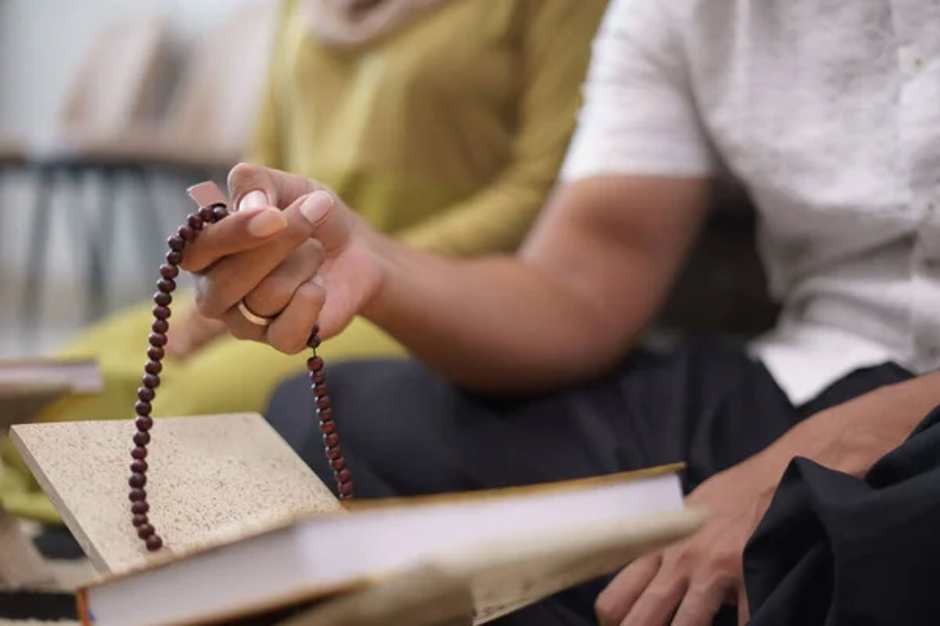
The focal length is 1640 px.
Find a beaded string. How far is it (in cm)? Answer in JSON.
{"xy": [155, 370], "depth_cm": 84.0}
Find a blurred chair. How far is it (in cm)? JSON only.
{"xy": [83, 115], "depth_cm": 433.7}
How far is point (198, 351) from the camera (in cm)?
154.9
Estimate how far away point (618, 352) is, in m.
1.260
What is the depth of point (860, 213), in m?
1.110
